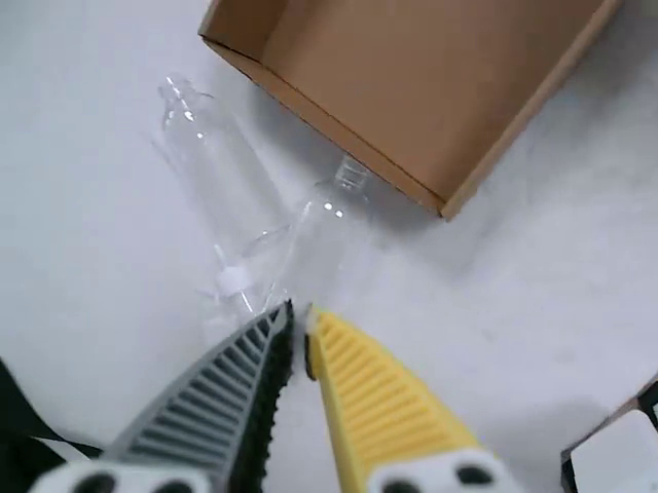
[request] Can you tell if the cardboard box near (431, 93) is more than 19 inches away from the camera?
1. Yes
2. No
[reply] 2.
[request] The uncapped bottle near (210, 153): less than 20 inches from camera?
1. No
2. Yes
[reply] 2.
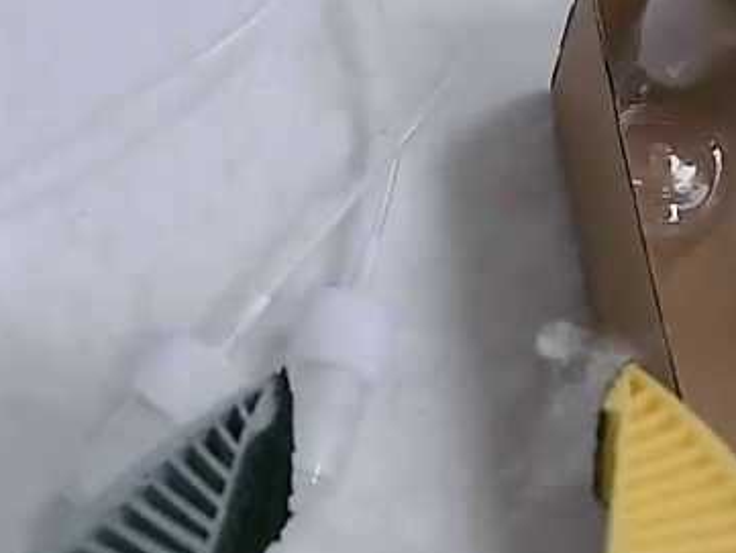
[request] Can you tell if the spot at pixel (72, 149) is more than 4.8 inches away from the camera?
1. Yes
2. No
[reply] 1.
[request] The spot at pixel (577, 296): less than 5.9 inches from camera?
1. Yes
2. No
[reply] 2.
